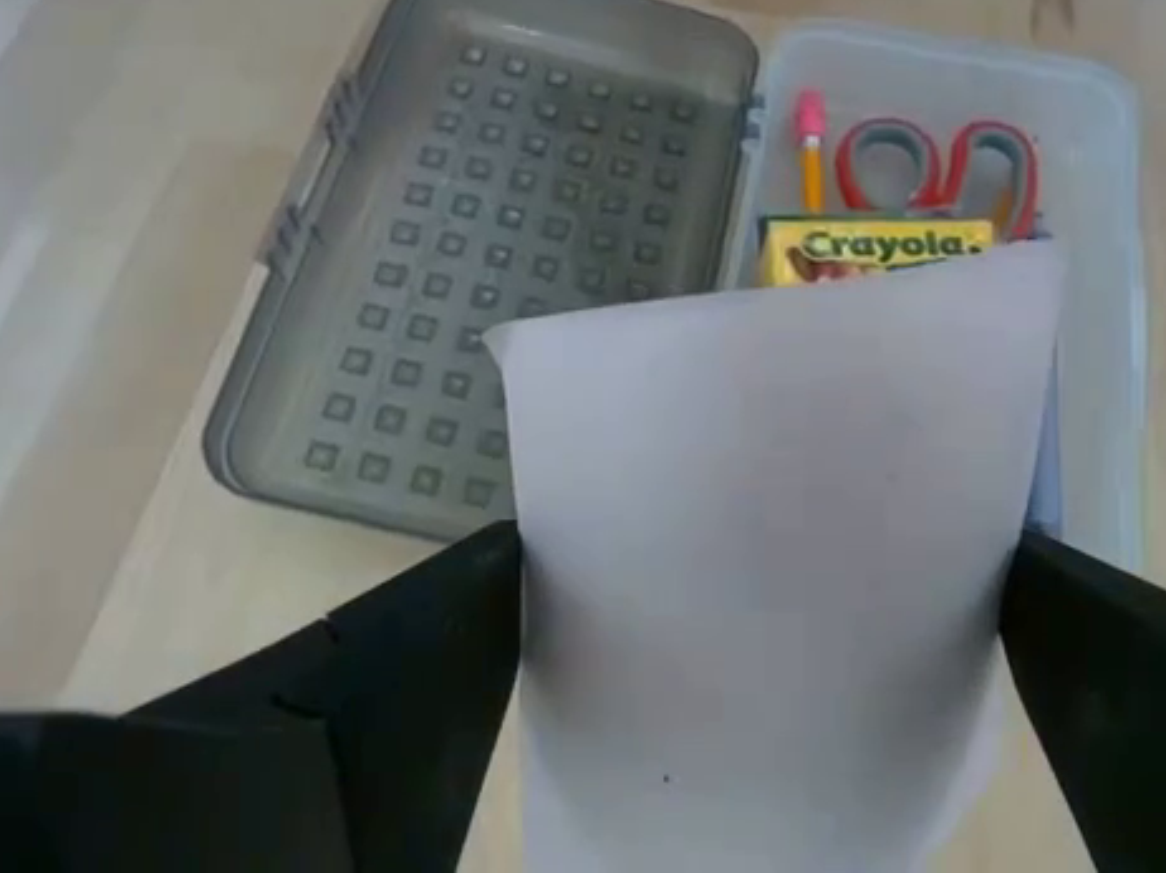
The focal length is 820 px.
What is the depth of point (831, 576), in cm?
9.6
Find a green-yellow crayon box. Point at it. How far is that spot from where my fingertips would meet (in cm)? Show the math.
Where the fingertips would meet: at (767, 569), depth ≈ 11.0 cm
Green-yellow crayon box: at (889, 243), depth ≈ 26.0 cm
Forward = object depth - fingertip depth = 26.0 - 11.0 = 15.0 cm
Right of the fingertips ≈ 5.3 cm
Down from the fingertips ≈ -7.8 cm
Distance = sqrt(forward^2 + right^2 + down^2) = sqrt(15.0^2 + 5.3^2 + (-7.8)^2) = 17.7 cm
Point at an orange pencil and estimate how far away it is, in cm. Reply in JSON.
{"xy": [811, 147], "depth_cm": 32.3}
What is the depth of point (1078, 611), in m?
0.086
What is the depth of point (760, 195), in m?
0.317
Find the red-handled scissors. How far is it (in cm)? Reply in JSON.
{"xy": [965, 147], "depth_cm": 32.1}
